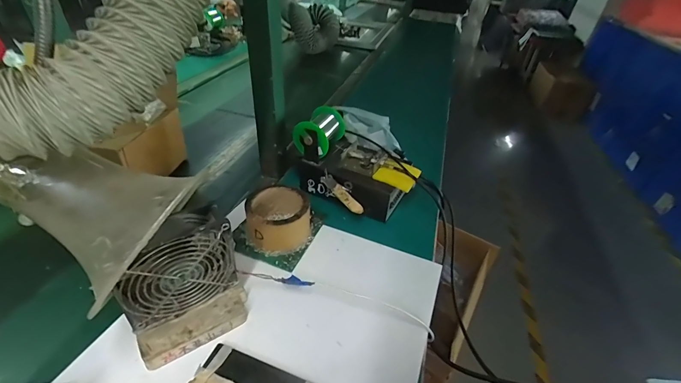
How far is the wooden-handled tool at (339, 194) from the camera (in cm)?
53.4
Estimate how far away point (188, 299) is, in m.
0.313
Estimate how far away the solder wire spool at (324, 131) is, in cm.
56.5
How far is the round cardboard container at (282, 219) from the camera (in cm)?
49.8
